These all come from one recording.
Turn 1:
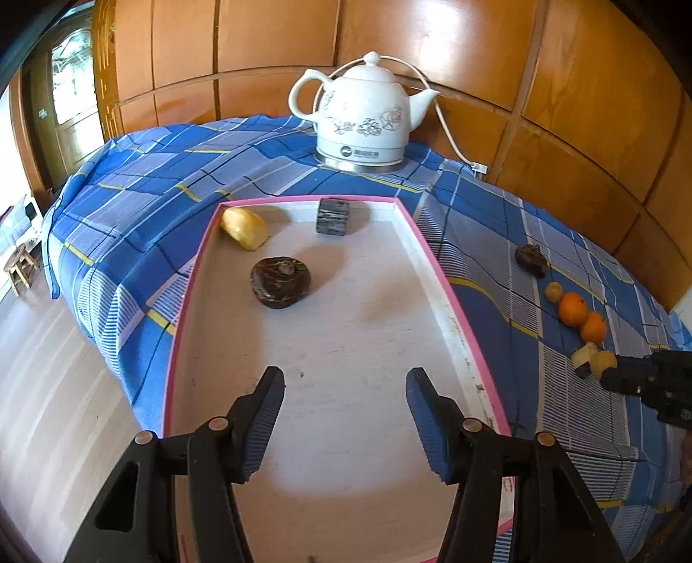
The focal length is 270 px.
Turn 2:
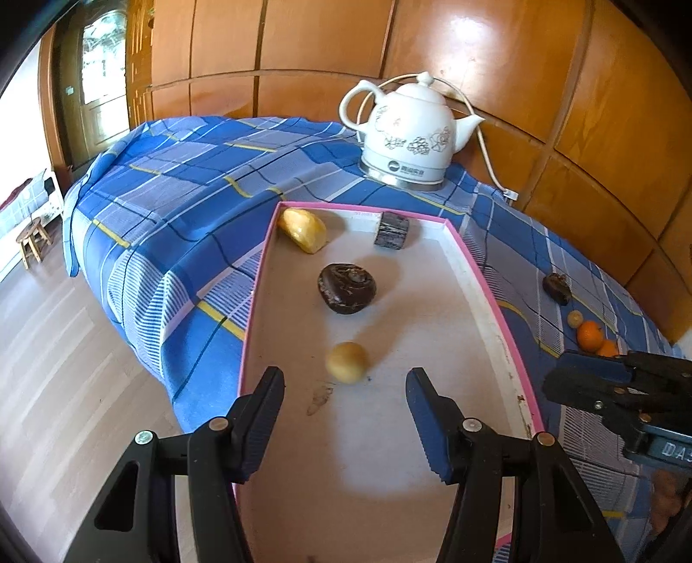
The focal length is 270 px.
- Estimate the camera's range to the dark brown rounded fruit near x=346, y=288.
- 195 mm
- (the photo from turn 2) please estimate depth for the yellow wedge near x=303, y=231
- 233 mm
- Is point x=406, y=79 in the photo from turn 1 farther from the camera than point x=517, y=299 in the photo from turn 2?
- Yes
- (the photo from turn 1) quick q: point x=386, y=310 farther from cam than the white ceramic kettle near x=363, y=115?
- No
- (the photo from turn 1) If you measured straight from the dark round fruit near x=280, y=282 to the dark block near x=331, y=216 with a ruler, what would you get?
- 88 mm
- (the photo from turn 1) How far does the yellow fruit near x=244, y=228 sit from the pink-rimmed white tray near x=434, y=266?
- 167 mm
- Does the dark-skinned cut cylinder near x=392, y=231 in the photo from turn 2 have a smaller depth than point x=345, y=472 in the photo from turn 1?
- No
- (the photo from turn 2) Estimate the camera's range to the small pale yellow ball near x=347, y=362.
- 159 mm
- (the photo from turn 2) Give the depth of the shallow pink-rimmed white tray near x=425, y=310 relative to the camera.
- 222 mm
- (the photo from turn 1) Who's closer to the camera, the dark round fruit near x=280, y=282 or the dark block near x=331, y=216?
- The dark round fruit
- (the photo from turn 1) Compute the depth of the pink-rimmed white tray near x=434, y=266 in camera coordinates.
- 204 mm
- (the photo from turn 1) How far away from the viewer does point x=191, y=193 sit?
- 296 mm
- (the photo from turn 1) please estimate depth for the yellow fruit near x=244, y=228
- 221 mm
